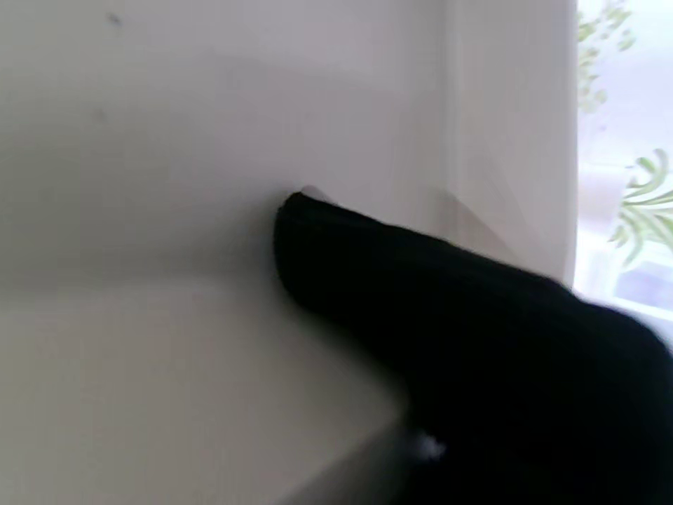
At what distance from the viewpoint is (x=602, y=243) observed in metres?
0.278

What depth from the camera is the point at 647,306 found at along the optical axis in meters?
0.276

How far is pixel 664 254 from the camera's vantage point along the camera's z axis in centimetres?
25.6

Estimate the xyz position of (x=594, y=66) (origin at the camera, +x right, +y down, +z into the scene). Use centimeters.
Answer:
(15.6, -11.2, 23.8)

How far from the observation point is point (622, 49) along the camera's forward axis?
22.7 centimetres

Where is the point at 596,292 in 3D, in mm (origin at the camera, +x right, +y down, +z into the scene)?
(194, 30, 293)

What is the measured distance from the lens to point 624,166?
250 millimetres

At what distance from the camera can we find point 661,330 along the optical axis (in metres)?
0.276

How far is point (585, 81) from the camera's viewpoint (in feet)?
0.802

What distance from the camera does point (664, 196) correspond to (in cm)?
24.4

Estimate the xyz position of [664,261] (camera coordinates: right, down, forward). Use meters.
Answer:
(0.214, 0.006, 0.258)

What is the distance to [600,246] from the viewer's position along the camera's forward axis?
27.9 cm
